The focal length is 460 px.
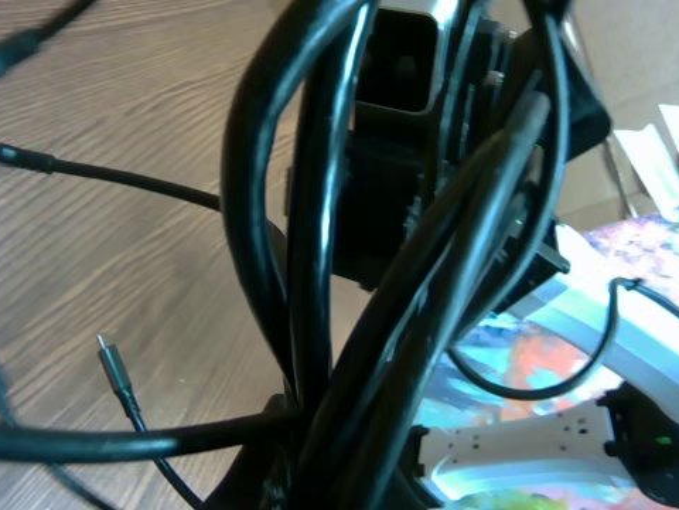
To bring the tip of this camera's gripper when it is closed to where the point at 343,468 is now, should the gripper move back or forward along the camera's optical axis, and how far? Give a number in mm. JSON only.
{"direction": "back", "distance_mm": 22}

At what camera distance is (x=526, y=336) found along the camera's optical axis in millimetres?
1080

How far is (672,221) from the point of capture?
0.84 m

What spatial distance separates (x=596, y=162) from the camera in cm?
82.1

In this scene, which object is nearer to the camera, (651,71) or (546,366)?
(651,71)

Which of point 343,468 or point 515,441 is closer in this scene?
point 343,468

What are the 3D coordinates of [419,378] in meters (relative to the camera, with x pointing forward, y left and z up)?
(0.073, -0.012, -0.019)

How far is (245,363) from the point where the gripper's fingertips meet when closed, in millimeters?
482

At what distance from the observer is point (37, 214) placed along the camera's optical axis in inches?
15.40

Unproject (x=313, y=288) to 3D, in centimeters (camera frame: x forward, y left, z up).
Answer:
(7.7, 0.4, -0.6)

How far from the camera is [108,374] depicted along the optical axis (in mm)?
390

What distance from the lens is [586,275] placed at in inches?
11.66

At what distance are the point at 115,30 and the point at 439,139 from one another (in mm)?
497

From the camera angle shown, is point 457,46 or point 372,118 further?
point 372,118

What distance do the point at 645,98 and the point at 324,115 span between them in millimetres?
872

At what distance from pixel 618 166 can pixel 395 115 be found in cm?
78.6

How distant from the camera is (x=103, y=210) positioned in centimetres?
44.7

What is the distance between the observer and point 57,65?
17.49 inches

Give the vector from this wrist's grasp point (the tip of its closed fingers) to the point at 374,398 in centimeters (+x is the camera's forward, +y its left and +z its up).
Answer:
(-2.1, -1.0, 1.1)

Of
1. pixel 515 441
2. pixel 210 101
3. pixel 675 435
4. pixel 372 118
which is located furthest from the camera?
pixel 210 101

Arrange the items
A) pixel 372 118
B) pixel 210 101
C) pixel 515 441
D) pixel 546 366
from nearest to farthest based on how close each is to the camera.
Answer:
pixel 372 118 < pixel 515 441 < pixel 210 101 < pixel 546 366

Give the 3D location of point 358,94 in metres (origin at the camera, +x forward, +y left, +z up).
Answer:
(0.188, -0.008, 0.066)

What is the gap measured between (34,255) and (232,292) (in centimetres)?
23.1

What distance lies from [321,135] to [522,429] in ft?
1.54

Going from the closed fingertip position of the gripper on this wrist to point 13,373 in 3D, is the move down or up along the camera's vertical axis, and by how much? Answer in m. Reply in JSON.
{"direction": "down", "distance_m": 0.057}

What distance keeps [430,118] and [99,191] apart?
1.249 ft

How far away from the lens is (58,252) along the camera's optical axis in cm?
39.8
